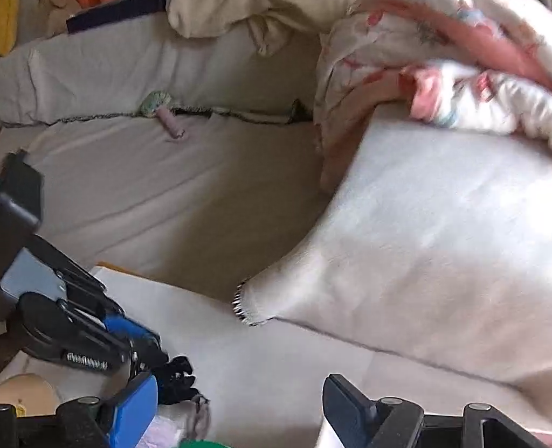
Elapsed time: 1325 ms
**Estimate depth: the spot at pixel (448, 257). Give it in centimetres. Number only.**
24.8

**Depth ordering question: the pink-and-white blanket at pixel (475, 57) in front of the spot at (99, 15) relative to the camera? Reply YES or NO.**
YES

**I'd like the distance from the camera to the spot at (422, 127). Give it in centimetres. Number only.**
36.0

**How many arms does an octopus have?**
An octopus has eight arms.

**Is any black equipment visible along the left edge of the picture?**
Yes, black equipment is visible along the left edge.

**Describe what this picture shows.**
A piece of furniture with pale fabric covers has a pink-and-white patterned cloth draped at the upper right, with a white surface and black gripper parts in front.

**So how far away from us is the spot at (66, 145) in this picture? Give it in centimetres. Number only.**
93.3

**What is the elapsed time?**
The elapsed time is 1325 ms.

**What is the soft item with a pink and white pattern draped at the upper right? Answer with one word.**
Blanket

